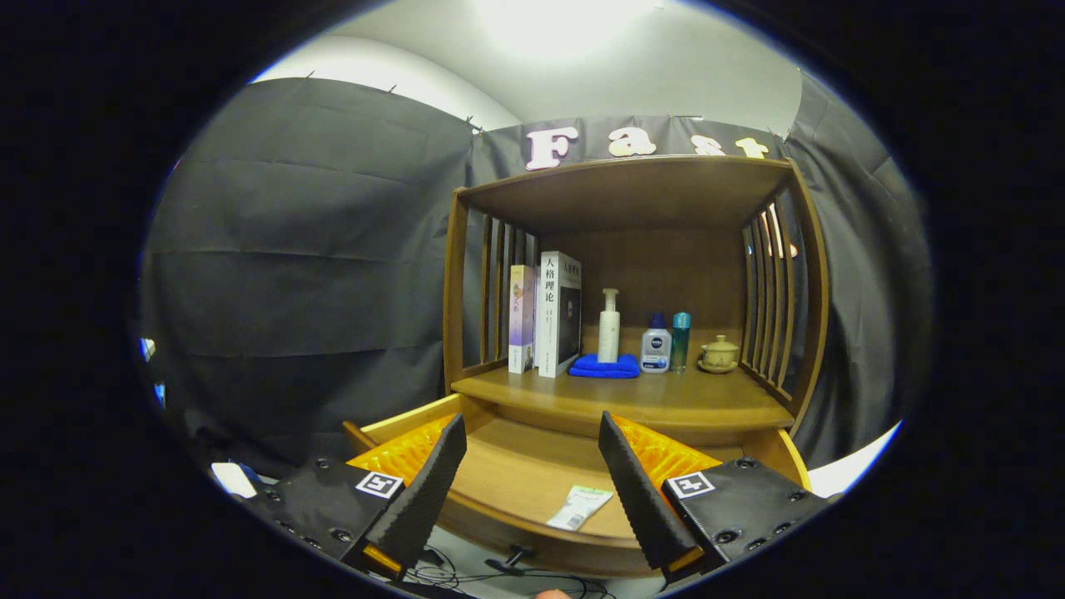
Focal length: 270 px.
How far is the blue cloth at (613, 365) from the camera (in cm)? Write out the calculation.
Physical size ≈ 12.8 cm
Edge pixels: (572, 365), (638, 366)
Apparent size = √((638 - 572)² + (366 - 365)²) = 66 px
Depth = focal length · physical size / apparent size = 270 · 12.8 / 66 = 52.4 cm
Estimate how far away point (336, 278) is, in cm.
73.2
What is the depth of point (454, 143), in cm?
122.2
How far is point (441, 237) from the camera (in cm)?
104.4
